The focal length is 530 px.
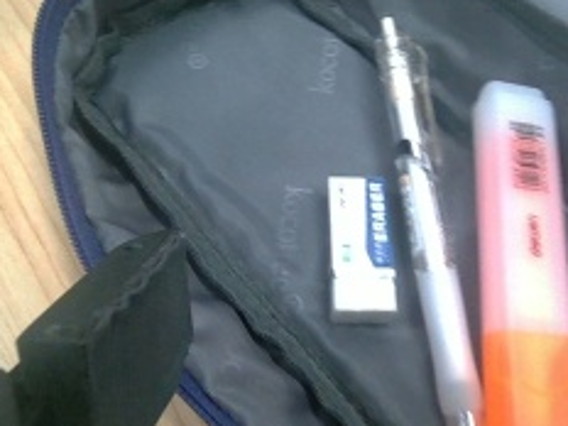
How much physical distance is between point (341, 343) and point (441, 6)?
124 millimetres

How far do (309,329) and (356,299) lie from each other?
0.050 feet

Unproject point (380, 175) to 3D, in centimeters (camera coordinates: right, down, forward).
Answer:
(3.2, -1.2, 17.3)

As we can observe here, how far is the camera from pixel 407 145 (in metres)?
0.164

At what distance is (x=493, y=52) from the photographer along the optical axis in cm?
17.7

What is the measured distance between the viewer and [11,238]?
6.85 inches

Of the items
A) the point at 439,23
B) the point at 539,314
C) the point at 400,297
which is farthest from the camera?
the point at 439,23

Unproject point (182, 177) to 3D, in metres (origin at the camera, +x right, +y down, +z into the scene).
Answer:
(-0.030, -0.011, 0.169)

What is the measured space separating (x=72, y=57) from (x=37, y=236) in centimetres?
5.6

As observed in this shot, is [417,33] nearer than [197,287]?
No

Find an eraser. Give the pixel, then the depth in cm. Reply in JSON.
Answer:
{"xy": [361, 250], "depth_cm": 15.4}

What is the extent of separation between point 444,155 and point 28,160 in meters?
0.139

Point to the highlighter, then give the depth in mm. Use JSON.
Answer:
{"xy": [527, 290], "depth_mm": 136}

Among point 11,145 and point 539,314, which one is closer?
point 539,314

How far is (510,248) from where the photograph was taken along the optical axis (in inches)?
5.61

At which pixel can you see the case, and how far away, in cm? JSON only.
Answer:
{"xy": [194, 91], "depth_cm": 18.5}

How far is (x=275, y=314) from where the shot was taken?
0.148 metres

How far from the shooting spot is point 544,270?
138 millimetres

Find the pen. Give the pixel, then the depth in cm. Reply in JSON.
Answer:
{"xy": [427, 221], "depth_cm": 15.5}

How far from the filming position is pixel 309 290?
153 millimetres

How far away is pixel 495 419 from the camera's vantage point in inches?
5.01
